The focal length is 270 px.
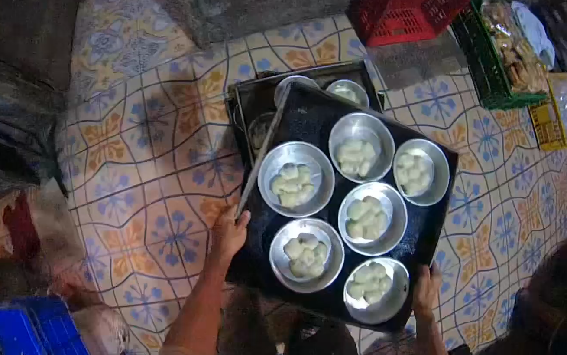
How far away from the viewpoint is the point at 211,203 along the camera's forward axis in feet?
3.221

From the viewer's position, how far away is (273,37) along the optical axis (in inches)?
40.13

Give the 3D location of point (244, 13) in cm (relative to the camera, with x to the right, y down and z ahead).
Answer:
(-14.8, -64.3, 89.6)

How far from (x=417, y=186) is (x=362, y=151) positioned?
16.2 cm

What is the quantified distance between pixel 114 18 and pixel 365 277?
5.180 feet

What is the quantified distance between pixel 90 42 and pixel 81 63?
130 mm

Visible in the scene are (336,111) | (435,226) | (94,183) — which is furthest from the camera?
(94,183)

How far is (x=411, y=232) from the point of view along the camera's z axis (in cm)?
57.7

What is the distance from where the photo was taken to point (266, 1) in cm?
86.8

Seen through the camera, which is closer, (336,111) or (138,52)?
(336,111)

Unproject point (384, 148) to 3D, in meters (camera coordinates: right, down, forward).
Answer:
(0.238, -0.066, 0.593)

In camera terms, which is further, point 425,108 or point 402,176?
point 425,108

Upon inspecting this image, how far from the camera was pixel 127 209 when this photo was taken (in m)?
0.958

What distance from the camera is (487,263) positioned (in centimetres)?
95.8

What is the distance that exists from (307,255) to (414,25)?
1.168m

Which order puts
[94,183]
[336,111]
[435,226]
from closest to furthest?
1. [435,226]
2. [336,111]
3. [94,183]

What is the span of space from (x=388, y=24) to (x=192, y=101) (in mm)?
945

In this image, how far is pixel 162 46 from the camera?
3.309 ft

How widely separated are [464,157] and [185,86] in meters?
1.252

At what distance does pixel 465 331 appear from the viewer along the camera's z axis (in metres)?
0.916

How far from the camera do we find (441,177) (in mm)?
555

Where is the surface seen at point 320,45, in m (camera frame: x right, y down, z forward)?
(0.159, -0.554, 1.020)

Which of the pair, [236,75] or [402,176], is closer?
[402,176]
